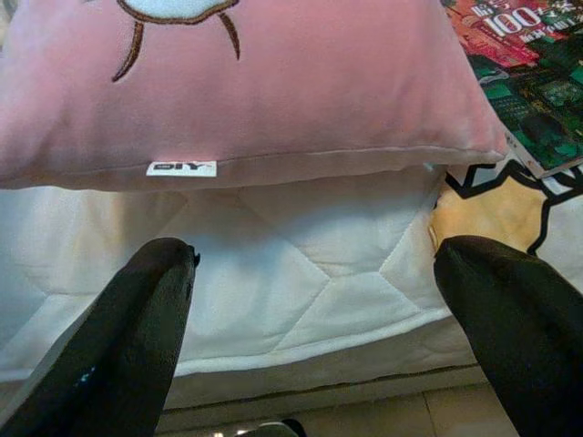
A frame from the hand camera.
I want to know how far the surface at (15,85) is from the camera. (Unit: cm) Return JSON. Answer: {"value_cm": 15.3}
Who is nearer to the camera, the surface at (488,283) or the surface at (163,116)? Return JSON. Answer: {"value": "surface at (488,283)"}
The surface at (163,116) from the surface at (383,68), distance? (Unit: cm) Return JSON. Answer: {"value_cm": 10.5}
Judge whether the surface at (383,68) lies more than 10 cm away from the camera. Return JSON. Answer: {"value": true}
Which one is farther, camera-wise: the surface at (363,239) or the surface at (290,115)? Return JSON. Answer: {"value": "surface at (363,239)"}
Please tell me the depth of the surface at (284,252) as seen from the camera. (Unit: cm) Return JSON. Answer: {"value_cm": 25.9}
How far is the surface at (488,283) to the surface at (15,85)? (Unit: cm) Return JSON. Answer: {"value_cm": 18.7}
